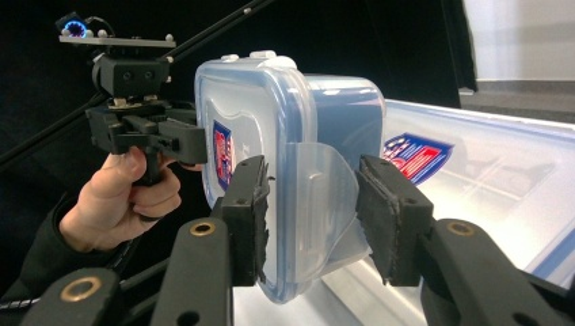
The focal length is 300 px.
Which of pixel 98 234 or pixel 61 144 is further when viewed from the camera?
pixel 61 144

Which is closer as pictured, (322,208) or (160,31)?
(322,208)

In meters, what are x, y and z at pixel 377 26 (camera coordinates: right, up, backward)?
(0.405, 0.608, -1.311)

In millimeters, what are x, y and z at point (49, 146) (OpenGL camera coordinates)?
(-787, 55, -969)

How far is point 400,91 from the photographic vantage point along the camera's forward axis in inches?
57.93

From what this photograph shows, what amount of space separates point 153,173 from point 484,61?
72.97 inches

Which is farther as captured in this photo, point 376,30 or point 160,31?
point 376,30

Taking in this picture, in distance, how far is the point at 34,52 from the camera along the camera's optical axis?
0.900 meters

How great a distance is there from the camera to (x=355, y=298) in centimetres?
41.7

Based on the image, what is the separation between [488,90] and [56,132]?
2034 millimetres

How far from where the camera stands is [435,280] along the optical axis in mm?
65

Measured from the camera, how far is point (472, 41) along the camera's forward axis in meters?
1.553

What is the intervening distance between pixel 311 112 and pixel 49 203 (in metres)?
1.253

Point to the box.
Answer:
(271, 122)

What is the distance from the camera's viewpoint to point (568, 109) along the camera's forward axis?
4.266 ft

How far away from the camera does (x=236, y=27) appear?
1.108m

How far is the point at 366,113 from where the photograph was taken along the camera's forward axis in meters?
0.107

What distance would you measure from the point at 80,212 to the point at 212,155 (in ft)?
0.598
